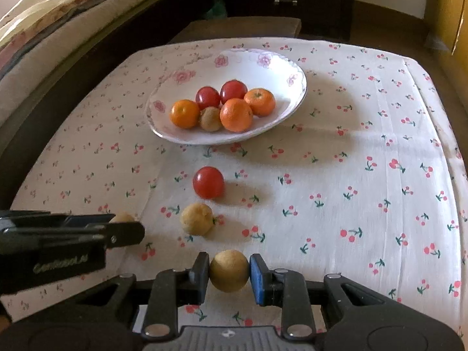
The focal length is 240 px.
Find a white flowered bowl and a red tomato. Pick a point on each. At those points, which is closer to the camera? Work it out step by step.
White flowered bowl: pixel (260, 68), depth ≈ 28.5 cm
Red tomato: pixel (208, 180), depth ≈ 20.5 cm
Compare the depths: 20.5 < 28.5
Closer: red tomato
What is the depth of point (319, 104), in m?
0.254
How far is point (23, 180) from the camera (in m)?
0.308
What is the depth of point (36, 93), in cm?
30.5
